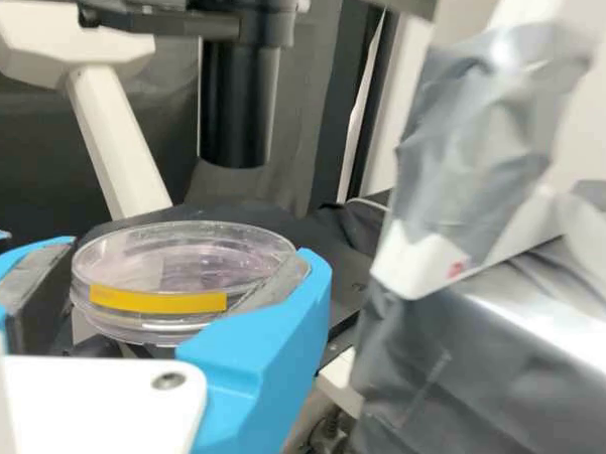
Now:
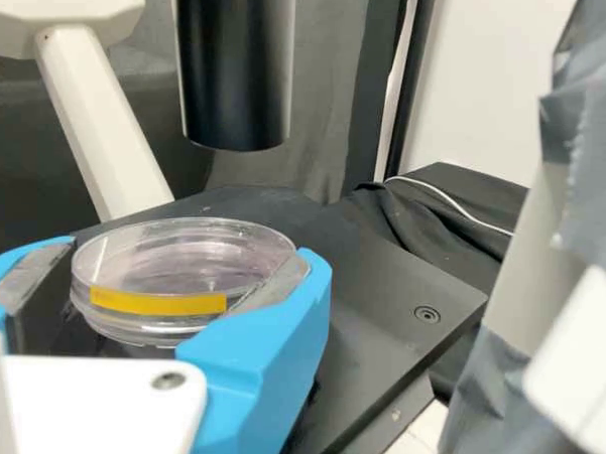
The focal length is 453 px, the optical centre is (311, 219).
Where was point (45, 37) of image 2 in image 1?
[78, 74]
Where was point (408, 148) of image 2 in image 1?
[368, 174]
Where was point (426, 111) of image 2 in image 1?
[383, 143]
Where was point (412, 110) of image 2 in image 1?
[372, 141]
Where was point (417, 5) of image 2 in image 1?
[378, 51]
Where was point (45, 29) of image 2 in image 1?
[79, 68]
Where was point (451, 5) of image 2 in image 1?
[406, 54]
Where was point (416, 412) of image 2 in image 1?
[348, 346]
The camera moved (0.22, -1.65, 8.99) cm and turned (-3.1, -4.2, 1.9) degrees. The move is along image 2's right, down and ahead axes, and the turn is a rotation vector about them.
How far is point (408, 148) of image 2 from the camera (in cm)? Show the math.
In image 1: (368, 174)
Lens distortion: small
Corrected for the turn = (368, 174) rotated by (3.1, 4.2, -1.9) degrees = (401, 146)
Parallax in x = 401 - 408 = -7 px, too small to triangulate
Depth ≈ 97.0 cm
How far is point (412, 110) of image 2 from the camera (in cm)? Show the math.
In image 1: (372, 141)
Lens distortion: small
Corrected for the turn = (372, 141) rotated by (3.1, 4.2, -1.9) degrees = (404, 112)
Parallax in x = 404 - 412 = -8 px, too small to triangulate
Depth ≈ 93.6 cm
